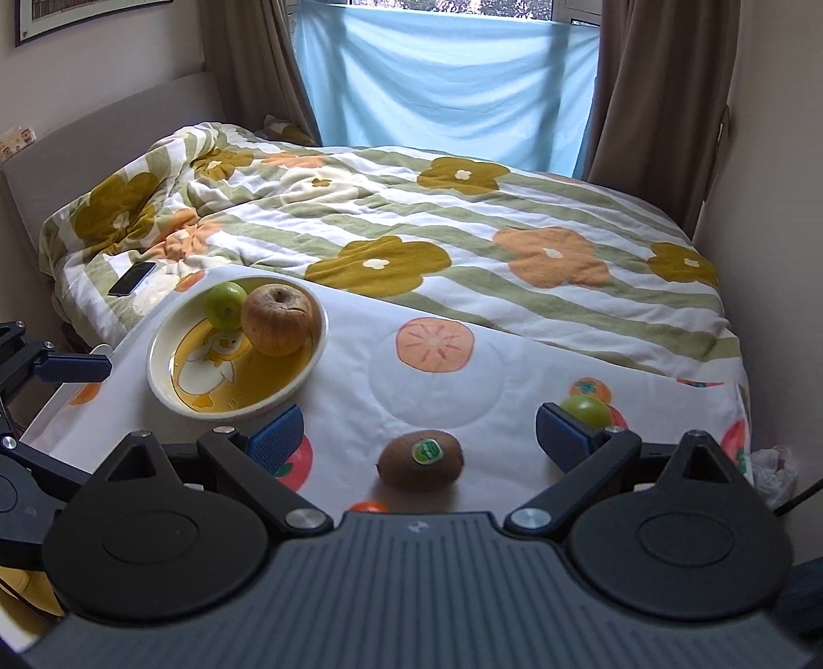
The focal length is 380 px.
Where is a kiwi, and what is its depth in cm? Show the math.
Position in the image: (421, 459)
Endpoints: (378, 471), (462, 452)
Size in pixels = sqrt((462 - 378)^2 + (471 - 452)^2) = 86 px
True size: about 6.5 cm
Depth = focal length * true size / size in pixels = 380 * 6.5 / 86 = 28.7 cm
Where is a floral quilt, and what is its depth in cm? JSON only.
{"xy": [463, 216], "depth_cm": 97.2}
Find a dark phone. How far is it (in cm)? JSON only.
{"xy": [131, 278], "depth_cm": 76.7}
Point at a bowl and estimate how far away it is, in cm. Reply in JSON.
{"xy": [155, 371], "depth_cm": 31.8}
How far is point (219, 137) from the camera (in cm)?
126.2
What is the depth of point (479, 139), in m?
1.47
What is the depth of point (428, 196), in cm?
107.2
